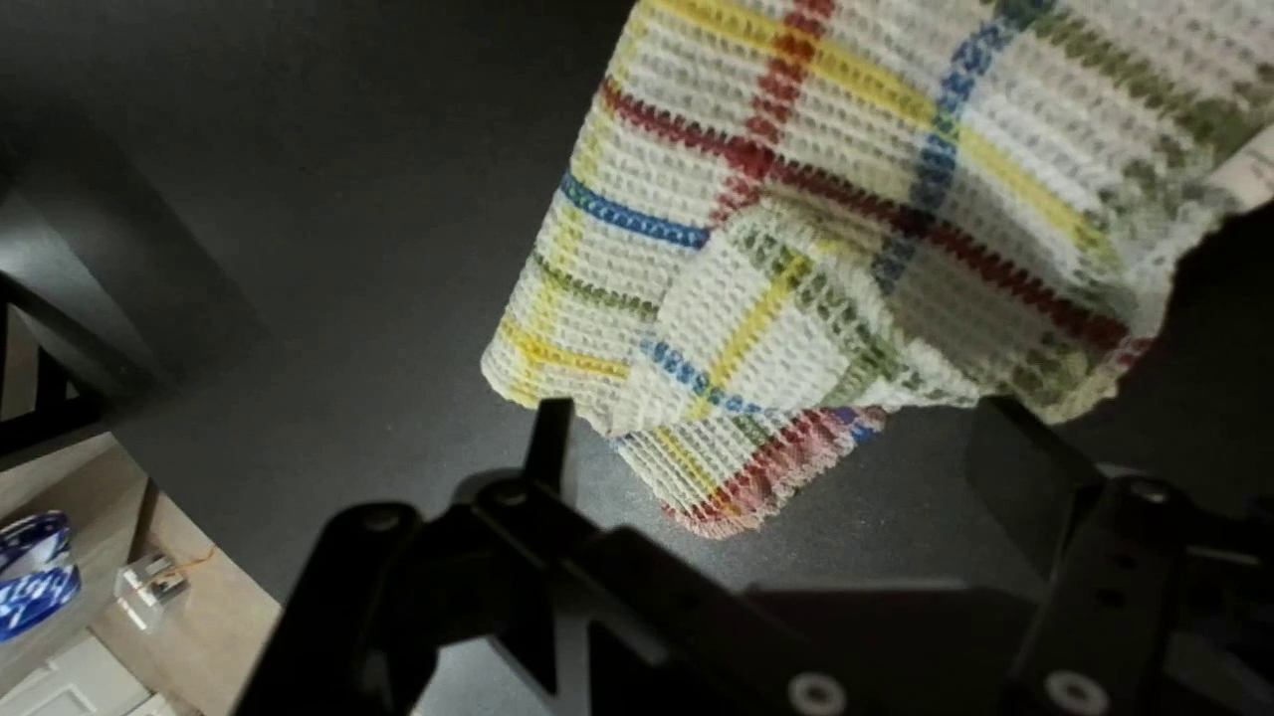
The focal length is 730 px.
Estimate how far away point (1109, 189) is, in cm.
13.7
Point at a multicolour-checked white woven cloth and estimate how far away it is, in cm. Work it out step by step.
Position in the image: (846, 178)
Endpoints: (524, 268), (1174, 268)
Size in pixels = 1174 - 524 = 650 px
Physical size ≈ 16.4 cm
Distance = focal length · physical size / size in pixels = 730 · 16.4 / 650 = 18.4 cm
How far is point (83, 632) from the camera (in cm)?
350.1
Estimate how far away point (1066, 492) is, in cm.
12.7
